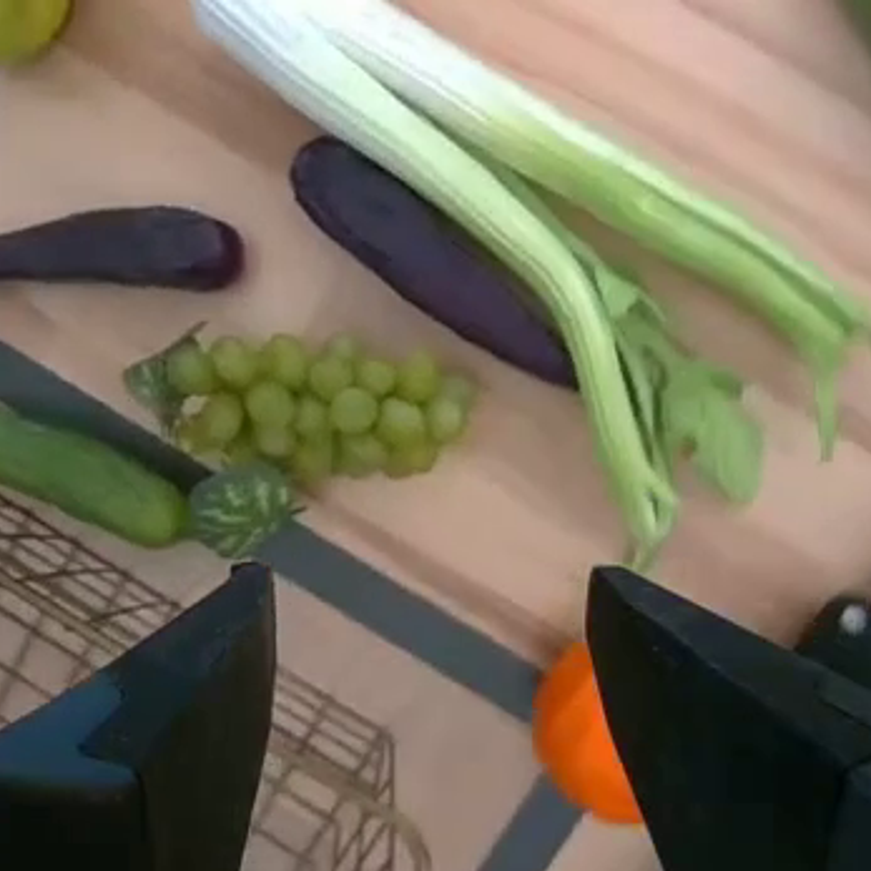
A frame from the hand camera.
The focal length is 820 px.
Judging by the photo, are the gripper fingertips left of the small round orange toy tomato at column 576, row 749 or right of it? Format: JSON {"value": "left"}
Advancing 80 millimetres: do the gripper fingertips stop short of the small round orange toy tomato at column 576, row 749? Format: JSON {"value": true}
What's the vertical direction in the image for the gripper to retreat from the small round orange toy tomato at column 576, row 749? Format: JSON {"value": "up"}
